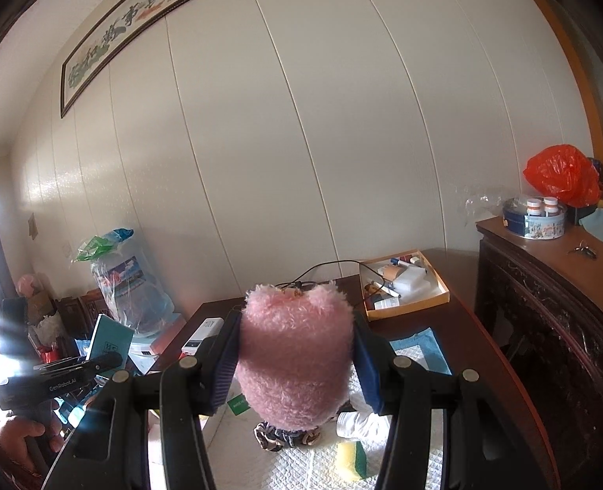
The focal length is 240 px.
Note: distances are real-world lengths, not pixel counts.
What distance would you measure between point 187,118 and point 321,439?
988mm

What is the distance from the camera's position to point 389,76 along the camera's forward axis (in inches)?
23.55

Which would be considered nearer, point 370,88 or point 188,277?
point 370,88

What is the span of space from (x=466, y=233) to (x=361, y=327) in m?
0.84

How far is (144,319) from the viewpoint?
784mm

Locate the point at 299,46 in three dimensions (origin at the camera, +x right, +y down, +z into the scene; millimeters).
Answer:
(-1, -658, 602)

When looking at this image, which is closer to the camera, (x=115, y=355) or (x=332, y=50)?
(x=115, y=355)

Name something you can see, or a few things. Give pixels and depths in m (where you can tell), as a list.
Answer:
- red bag [563, 175]
- fluffy pink plush [294, 352]: 0.093 m
- yellow-green sponge [352, 460]
- dark carved sideboard [541, 301]
- rolled white sock [360, 421]: 0.270 m
- patterned scrunchie [286, 437]: 0.270 m

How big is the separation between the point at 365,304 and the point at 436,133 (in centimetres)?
58.2

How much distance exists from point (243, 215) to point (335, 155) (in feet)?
1.21

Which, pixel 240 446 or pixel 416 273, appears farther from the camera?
pixel 416 273

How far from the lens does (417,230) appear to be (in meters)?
0.75

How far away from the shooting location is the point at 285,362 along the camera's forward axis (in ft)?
0.30

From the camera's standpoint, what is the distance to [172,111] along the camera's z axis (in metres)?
0.72

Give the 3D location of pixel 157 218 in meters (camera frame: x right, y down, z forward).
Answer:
(-0.595, -0.115, 0.875)

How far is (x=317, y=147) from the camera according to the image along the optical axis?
71.3 centimetres

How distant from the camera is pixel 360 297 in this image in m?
0.64

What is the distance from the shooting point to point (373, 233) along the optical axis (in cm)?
77.3
